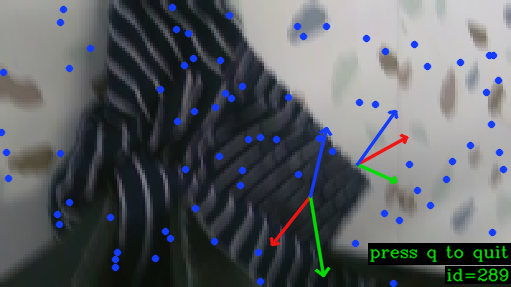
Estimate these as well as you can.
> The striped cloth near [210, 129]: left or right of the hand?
Right, as far as I can tell.
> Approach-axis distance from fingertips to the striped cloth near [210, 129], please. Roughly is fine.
About 25 mm along the axis.
